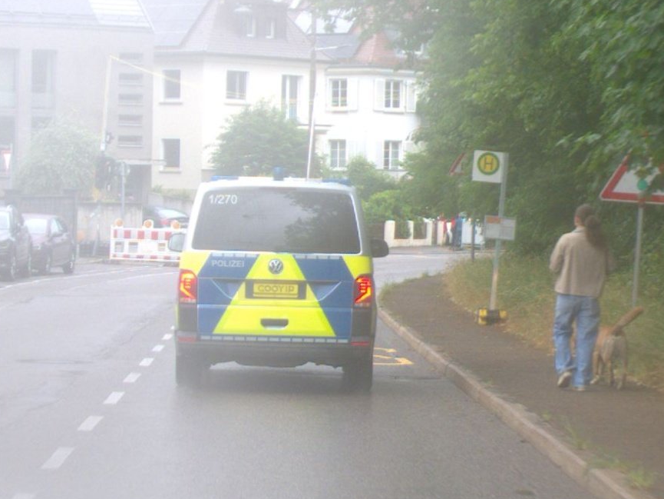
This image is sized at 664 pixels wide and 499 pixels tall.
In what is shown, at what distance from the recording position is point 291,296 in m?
23.2

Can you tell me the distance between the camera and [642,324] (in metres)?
27.6

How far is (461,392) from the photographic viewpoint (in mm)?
24706

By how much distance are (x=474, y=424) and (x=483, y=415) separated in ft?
2.72

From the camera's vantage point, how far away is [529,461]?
17.6 m

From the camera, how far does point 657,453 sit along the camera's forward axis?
16.8 m

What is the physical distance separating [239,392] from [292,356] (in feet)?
2.27

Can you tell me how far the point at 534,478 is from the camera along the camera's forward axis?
16370mm

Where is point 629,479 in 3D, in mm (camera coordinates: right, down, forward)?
(1686, 1291, 14923)

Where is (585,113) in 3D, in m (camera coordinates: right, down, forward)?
(3.44, -1.84, 35.88)

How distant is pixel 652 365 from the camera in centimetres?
2330

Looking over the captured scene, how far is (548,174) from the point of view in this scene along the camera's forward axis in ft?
135

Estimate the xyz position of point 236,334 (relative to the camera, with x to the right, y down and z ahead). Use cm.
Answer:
(-85, 75, 2333)

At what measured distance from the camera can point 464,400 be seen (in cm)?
2357

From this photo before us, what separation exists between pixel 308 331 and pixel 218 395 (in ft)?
3.25
